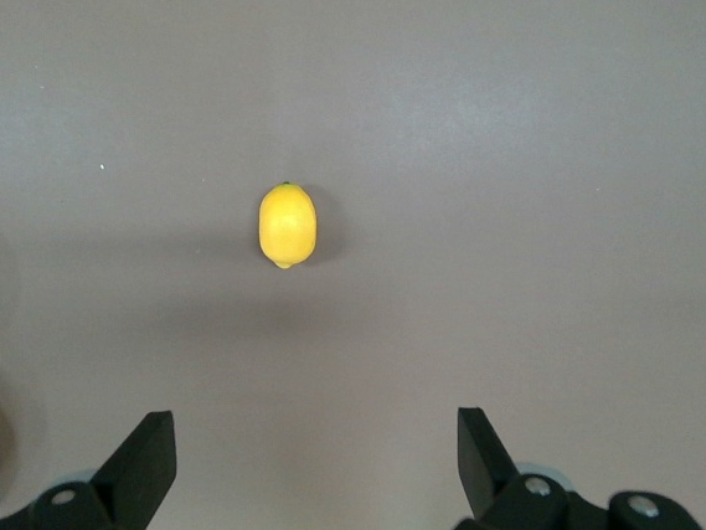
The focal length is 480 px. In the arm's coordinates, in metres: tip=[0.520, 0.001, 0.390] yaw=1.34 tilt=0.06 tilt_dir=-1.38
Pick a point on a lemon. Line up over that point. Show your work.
Lemon: at (285, 224)
Where the gripper would land: (353, 247)
Offset right in the image ≈ -0.065 m
Offset up in the image ≈ 0.033 m
Image right, in the arm's axes = (cos(yaw), sin(yaw)) = (cos(1.34), sin(1.34)) = (0.229, 0.973)
Image up, in the arm's axes = (-sin(yaw), cos(yaw)) = (-0.973, 0.229)
Move = offset right * image right + offset up * image up = -0.065 * (0.229, 0.973) + 0.033 * (-0.973, 0.229) = (-0.047, -0.056) m
Goal = tip + move = (0.520, 0.001) + (-0.047, -0.056) = (0.473, -0.055) m
Length of the move = sqrt((-0.047)^2 + (-0.056)^2) = 0.073 m
Lined up already (within 0.02 m)? 0.073 >= 0.02, so no
